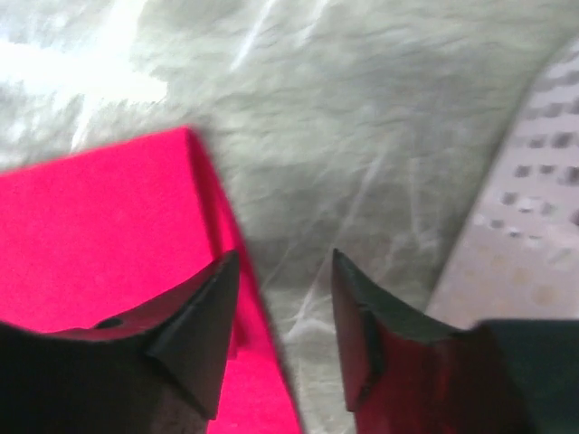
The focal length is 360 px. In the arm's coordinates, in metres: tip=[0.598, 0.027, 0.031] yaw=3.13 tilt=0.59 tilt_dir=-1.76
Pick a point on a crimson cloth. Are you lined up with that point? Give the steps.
Crimson cloth: pixel (107, 226)
Spot straight below the gripper: (282, 249)
Error right in the picture ≈ -0.073 m
Error up in the picture ≈ 0.015 m
Picture right, in the arm's axes = (cos(yaw), sin(yaw)) = (cos(3.13), sin(3.13)) = (-1.000, 0.012)
Picture up, in the arm's axes = (-sin(yaw), cos(yaw)) = (-0.012, -1.000)
Move = error right × picture right + error up × picture up = -0.073 × (-1.000, 0.012) + 0.015 × (-0.012, -1.000) = (0.073, -0.016) m
New position = tip + move = (0.598, 0.027) + (0.073, -0.016) = (0.671, 0.011) m
Distance to move = √(0.073² + (-0.016)²) = 0.075 m
Lined up (within 0.02 m)? 0.075 ≥ 0.02, so no
